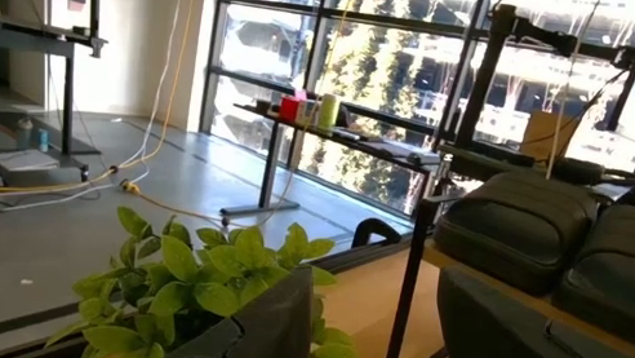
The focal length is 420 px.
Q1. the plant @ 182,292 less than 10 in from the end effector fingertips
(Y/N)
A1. Y

